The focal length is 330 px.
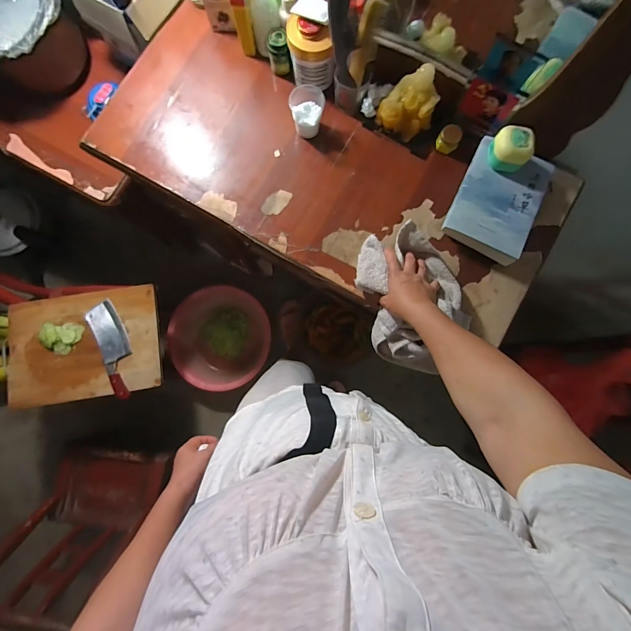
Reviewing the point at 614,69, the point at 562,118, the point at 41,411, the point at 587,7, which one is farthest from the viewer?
the point at 41,411

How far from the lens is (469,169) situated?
2.039ft

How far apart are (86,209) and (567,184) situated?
1.501 m

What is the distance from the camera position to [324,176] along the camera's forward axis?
25.33 inches

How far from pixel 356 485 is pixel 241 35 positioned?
0.787 meters

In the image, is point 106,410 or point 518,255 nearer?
point 518,255

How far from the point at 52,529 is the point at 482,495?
129.6 cm

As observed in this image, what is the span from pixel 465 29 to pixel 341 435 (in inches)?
33.11

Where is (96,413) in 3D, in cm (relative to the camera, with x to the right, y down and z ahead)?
(-80.2, 35.7, 120.4)

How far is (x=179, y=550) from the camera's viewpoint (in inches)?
8.66

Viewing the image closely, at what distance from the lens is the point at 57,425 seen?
1.183m

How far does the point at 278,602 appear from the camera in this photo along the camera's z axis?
0.173m

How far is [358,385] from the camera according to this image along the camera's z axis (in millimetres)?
1265

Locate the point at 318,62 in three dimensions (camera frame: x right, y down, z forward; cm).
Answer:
(0.5, -46.8, 61.0)

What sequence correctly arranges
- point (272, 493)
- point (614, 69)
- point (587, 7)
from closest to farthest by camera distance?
point (272, 493) → point (614, 69) → point (587, 7)

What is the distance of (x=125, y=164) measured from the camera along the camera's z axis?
0.646m

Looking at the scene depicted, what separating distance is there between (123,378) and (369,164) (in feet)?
2.614

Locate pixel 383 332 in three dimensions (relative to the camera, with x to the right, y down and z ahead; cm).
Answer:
(12.1, 3.1, 58.8)

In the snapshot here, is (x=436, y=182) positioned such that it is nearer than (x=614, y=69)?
No

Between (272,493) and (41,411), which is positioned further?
(41,411)

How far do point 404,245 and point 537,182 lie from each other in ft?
0.878

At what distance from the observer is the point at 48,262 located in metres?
1.276

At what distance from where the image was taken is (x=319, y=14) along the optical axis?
541 mm
